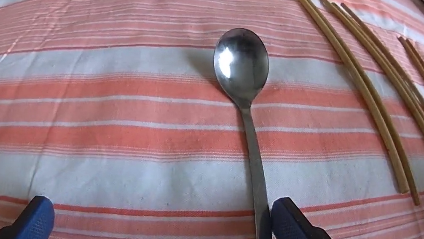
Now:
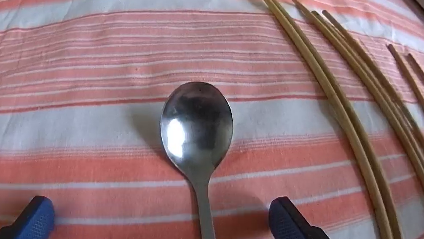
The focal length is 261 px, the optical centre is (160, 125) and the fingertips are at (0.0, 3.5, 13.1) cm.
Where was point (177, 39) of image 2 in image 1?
[223, 10]
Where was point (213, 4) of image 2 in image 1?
out of view
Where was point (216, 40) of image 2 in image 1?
[253, 14]
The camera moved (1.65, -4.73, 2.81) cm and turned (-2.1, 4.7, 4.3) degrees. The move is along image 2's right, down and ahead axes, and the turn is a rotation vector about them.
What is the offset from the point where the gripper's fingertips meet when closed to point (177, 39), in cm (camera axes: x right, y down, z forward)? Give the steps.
Match in image 1: (223, 10)
Lens distortion: too large to triangulate
Depth: about 16.8 cm
Right of the camera: about 1.1 cm
Down from the camera: about -5.7 cm
From the fingertips = (right, down, depth) - fingertips = (1.1, -5.7, 16.8) - (0.0, 3.5, 13.1) = (1.1, -9.2, 3.7) cm
Would closing now pinch that exact spot? no
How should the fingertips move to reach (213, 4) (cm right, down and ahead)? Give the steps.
Match in image 1: out of view, so can't triangulate
Depth: about 19.3 cm
Right of the camera: about 4.3 cm
Down from the camera: about -9.8 cm
From the fingertips = (right, down, depth) - fingertips = (4.3, -9.8, 19.3) - (0.0, 3.5, 13.1) = (4.3, -13.3, 6.2) cm
Would closing now pinch that exact spot? no
